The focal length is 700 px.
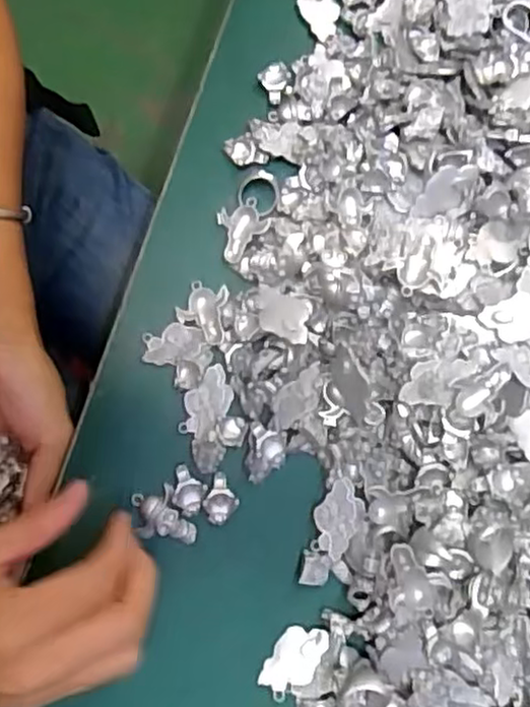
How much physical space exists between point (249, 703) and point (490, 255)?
0.826ft

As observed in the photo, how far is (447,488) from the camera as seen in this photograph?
13.90 inches

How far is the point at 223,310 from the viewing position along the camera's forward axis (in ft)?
1.205

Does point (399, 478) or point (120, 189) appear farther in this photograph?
point (120, 189)

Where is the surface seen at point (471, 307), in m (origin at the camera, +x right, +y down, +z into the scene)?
(0.101, -0.026, 0.352)

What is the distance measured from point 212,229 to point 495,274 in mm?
149

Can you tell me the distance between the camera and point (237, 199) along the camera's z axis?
14.86 inches

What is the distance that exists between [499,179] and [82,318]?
297mm

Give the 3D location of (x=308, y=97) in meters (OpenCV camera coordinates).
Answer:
(0.024, -0.145, 0.379)

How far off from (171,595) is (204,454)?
0.071m

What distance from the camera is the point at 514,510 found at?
13.61 inches

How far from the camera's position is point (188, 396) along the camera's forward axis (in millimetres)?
366

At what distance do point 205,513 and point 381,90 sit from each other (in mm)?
241

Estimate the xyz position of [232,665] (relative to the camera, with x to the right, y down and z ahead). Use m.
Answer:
(-0.018, 0.149, 0.366)

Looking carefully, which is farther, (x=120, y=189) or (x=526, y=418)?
(x=120, y=189)

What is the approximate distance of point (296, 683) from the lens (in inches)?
14.34

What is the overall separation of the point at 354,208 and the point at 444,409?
0.112 m

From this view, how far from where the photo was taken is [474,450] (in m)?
0.356

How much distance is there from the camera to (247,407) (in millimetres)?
366

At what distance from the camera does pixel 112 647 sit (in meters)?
0.310
